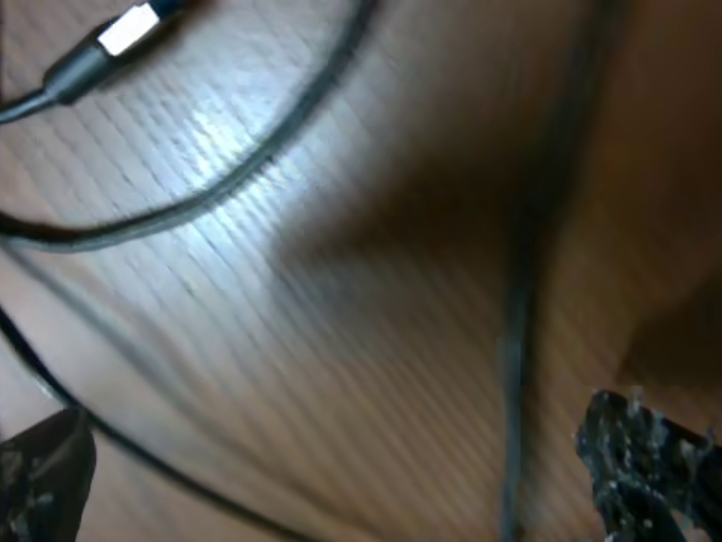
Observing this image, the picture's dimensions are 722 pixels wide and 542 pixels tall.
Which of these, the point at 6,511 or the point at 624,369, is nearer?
the point at 6,511

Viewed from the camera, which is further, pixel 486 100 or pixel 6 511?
pixel 486 100

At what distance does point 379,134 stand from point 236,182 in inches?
1.41

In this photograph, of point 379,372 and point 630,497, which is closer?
point 630,497

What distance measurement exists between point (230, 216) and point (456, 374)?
0.07 m

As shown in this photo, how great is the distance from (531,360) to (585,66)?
6.3cm

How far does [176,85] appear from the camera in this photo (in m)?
0.10

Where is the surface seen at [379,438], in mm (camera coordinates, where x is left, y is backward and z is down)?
(-5, -140, 48)

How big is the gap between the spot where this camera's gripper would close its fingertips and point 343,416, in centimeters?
4.5

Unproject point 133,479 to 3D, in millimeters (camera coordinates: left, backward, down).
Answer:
(89, -184, 82)

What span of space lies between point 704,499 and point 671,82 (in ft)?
0.21

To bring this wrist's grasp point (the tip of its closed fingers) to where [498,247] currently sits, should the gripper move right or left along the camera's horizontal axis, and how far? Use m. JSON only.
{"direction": "right", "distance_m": 0.036}

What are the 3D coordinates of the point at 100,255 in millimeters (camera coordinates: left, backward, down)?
(75, -134, -5)

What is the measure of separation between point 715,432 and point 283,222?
10.8 cm

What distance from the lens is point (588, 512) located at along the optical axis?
0.13 meters

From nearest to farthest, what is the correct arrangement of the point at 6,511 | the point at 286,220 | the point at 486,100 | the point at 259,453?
the point at 6,511 → the point at 486,100 → the point at 286,220 → the point at 259,453

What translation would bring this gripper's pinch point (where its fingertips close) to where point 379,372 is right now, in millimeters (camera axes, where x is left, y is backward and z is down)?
(-12, -34, -8)

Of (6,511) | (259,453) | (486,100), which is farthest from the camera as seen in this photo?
(259,453)

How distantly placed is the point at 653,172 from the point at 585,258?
2.0cm

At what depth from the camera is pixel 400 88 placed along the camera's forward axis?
0.10 meters

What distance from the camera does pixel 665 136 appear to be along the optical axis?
0.09 meters

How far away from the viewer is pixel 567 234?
101mm

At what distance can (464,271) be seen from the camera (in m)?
0.11

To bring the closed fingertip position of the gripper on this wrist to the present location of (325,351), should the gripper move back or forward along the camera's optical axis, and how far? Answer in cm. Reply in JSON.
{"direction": "forward", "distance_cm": 3.5}

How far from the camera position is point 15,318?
0.512 feet

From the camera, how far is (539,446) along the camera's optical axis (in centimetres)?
12.8

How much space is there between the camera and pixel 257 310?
5.07 inches
